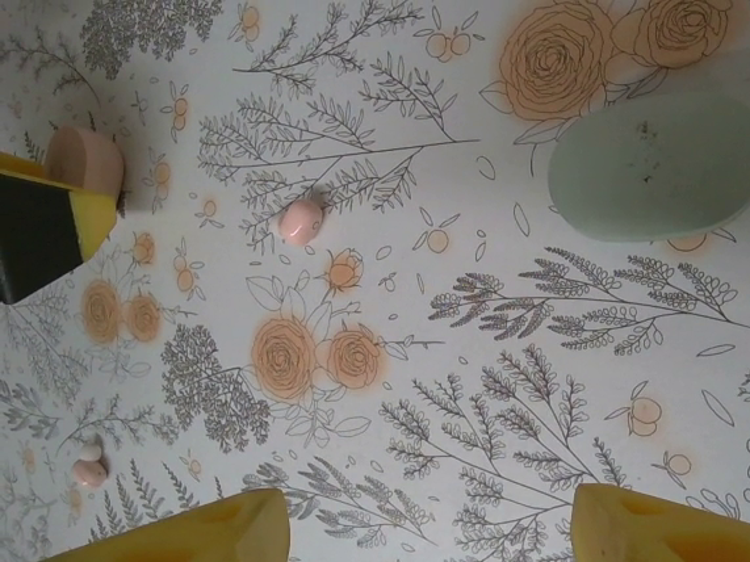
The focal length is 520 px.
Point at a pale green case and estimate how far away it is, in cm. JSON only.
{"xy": [657, 164], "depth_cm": 14.5}
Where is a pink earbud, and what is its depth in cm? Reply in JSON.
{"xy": [300, 221], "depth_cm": 22.2}
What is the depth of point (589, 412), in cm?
18.4
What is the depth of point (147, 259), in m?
0.29
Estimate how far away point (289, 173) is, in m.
0.24
